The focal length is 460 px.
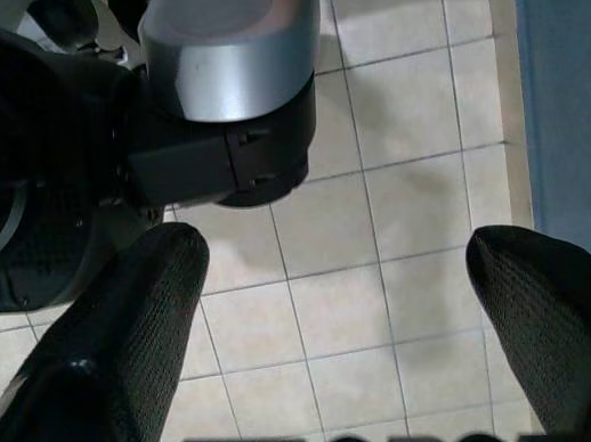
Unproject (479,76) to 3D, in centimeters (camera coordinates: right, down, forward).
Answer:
(32.2, -25.2, 79.2)

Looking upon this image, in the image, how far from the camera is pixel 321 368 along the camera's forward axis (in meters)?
1.01

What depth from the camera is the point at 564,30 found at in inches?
23.90

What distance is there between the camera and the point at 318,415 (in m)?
1.04

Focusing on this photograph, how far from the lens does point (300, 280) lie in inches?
36.84

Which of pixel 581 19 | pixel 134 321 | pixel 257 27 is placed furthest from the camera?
pixel 581 19

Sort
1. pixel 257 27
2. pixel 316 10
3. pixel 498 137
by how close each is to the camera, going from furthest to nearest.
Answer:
pixel 498 137, pixel 316 10, pixel 257 27

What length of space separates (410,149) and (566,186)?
26.4cm

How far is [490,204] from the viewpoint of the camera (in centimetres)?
86.6

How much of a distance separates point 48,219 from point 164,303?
0.12 metres

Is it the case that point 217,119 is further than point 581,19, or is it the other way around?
point 581,19

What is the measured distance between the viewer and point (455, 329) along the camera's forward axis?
954 millimetres

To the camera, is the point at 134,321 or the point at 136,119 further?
the point at 136,119

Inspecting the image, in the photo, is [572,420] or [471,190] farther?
[471,190]

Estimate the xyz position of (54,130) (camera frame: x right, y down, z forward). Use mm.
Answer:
(-87, -33, 169)

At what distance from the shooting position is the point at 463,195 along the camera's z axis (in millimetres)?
861

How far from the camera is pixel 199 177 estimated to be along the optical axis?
8.49 inches

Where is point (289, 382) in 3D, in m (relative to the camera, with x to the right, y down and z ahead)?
(-0.013, 0.352, 1.018)

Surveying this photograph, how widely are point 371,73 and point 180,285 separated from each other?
77.0cm

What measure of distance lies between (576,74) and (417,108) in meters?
0.26

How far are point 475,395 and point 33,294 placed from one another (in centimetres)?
102.9

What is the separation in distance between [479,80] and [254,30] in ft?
2.33

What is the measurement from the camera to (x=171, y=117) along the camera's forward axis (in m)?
0.21
